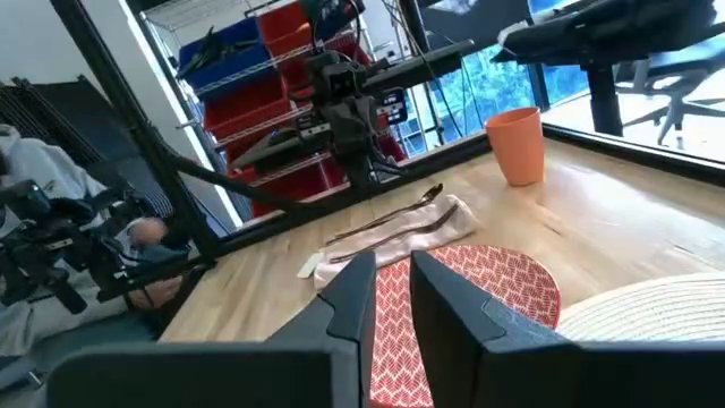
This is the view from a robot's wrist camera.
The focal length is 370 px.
wrist-cam end effector alignment to the white plate at (657, 312) ... 0.21 metres right; 0.11 metres down.
wrist-cam end effector alignment to the red-patterned plate at (515, 279) ... 0.14 metres right; 0.13 metres down.
the pale napkin at (399, 244) side-to-side offset from the jaws ... 0.04 metres right.
the red-patterned plate at (515, 279) offset from the fingertips along pointing direction ... 0.21 metres.
forward reach from the fingertips to the pale napkin at (399, 244) ... 0.37 metres.
approach-axis distance from the fingertips to the white plate at (657, 312) ... 0.13 metres.
